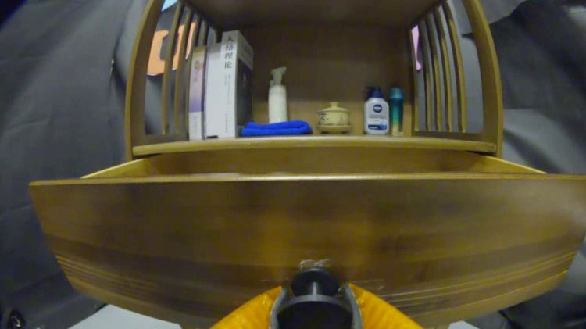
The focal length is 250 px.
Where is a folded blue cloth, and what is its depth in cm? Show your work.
Pixel: (276, 128)
Edge pixels: (240, 130), (311, 127)
Size in pixels = √((311 - 240)² + (130 - 127)²) = 71 px
Real size ≈ 14.5 cm
Depth = focal length · real size / size in pixels = 250 · 14.5 / 71 = 51.1 cm
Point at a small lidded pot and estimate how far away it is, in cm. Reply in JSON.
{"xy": [334, 117], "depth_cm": 55.2}
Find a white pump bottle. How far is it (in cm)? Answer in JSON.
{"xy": [277, 97], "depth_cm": 57.9}
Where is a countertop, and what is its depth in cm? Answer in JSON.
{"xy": [312, 143], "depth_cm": 29.4}
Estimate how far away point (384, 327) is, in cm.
8.7
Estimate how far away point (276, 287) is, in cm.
13.4
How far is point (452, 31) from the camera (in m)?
0.336
